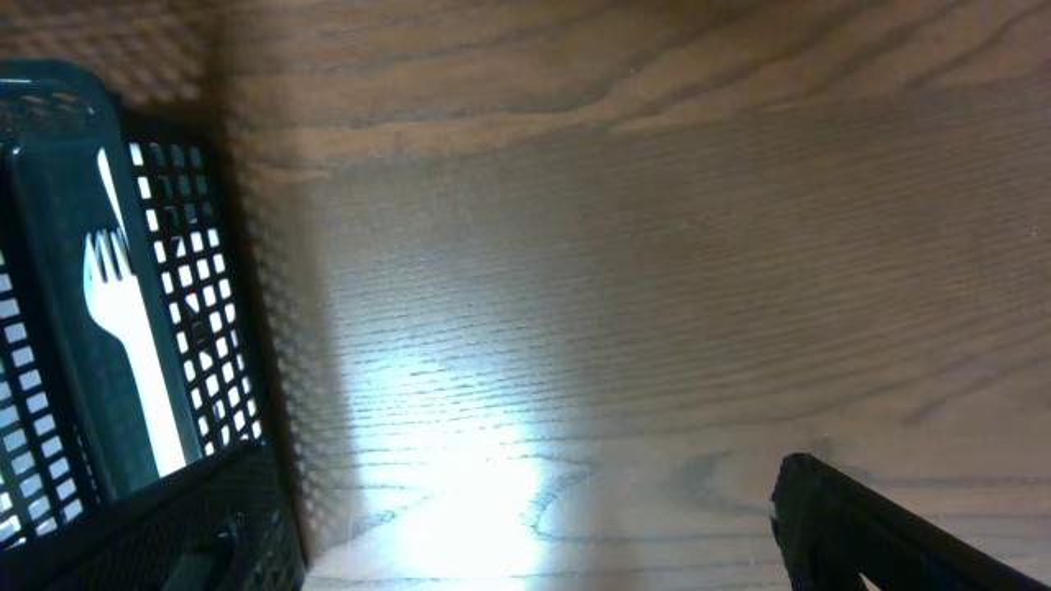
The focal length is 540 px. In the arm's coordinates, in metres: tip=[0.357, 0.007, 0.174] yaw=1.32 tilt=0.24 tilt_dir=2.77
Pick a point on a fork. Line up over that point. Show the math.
Fork: at (110, 281)
Spot straight below the gripper: (512, 291)
Error right in the image ~ -0.198 m
Error up in the image ~ 0.007 m
Image right, in the arm's axes = (cos(yaw), sin(yaw)) = (cos(1.32), sin(1.32)) = (0.248, 0.969)
Image up, in the arm's axes = (-sin(yaw), cos(yaw)) = (-0.969, 0.248)
Move = error right * image right + error up * image up = -0.198 * (0.248, 0.969) + 0.007 * (-0.969, 0.248) = (-0.056, -0.190) m
New position = tip + move = (0.357, 0.007) + (-0.056, -0.190) = (0.301, -0.183) m
Length of the move = sqrt((-0.056)**2 + (-0.190)**2) = 0.198 m
Already lined up (within 0.02 m)? 0.198 >= 0.02, so no
